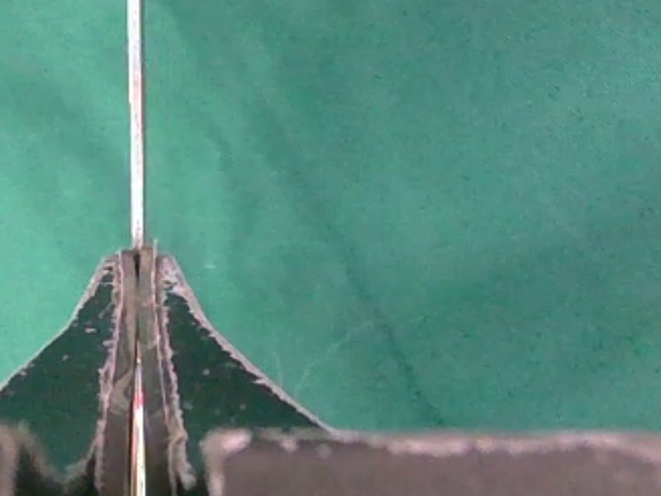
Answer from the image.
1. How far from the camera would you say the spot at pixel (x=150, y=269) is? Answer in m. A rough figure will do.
About 0.13 m.
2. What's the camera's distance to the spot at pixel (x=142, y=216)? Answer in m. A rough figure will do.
Close to 0.20 m.
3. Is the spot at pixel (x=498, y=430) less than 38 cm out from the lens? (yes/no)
Yes
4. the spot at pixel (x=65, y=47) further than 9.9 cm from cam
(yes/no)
Yes
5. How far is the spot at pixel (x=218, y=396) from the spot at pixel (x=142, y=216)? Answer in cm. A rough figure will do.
Looks like 12 cm.
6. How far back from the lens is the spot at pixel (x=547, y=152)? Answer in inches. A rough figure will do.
It's roughly 8 in from the lens.
